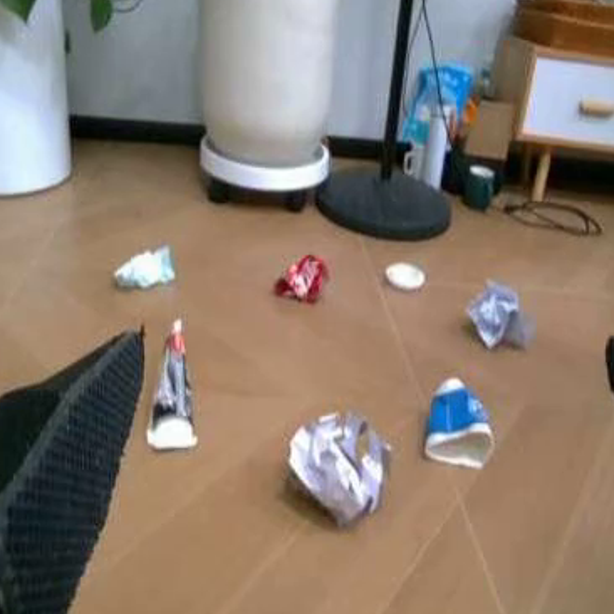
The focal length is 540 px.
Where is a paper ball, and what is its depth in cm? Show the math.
Position in the image: (336, 463)
Endpoints: (309, 495), (373, 431)
Size in the image = sqrt((373 - 309)^2 + (495 - 431)^2) = 91 px
True size ≈ 12.1 cm
Distance from the camera = focal length * true size / size in the image = 540 * 12.1 / 91 = 71.8 cm
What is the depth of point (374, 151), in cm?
205.9
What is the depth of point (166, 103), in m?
1.927
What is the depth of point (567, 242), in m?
1.654
